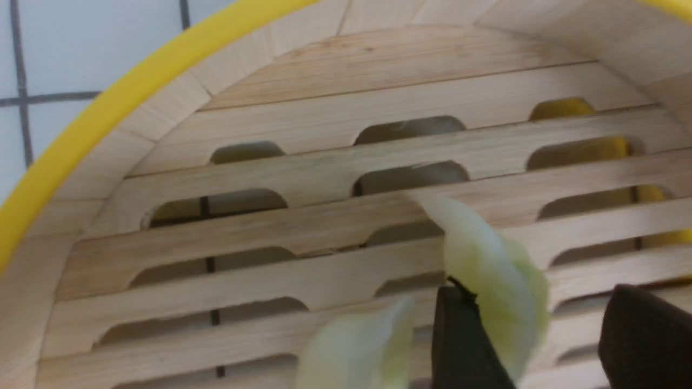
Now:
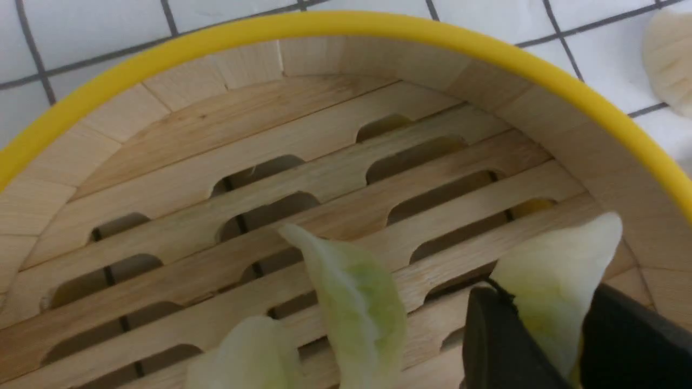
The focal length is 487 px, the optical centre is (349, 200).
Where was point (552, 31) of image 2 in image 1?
out of view
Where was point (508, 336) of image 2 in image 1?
on the gripper
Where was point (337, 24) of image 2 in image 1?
out of view
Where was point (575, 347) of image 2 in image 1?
on the gripper
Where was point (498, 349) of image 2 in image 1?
on the gripper
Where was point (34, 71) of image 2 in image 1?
out of view
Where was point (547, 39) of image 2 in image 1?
out of view
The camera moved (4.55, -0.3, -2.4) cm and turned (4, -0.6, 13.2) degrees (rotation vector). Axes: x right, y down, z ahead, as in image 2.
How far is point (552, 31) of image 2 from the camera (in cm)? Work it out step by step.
In image 1: out of view, so can't triangulate
Depth by eye ≈ 22.0 cm
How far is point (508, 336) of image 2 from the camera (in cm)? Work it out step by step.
In image 1: it moves with the camera, so can't triangulate
Depth by eye ≈ 9.3 cm
